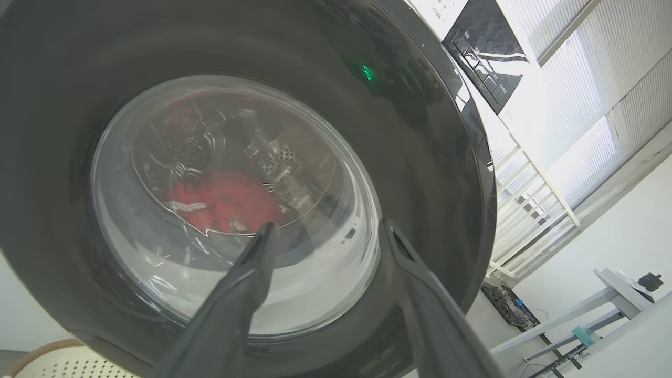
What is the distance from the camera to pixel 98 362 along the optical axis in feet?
1.217
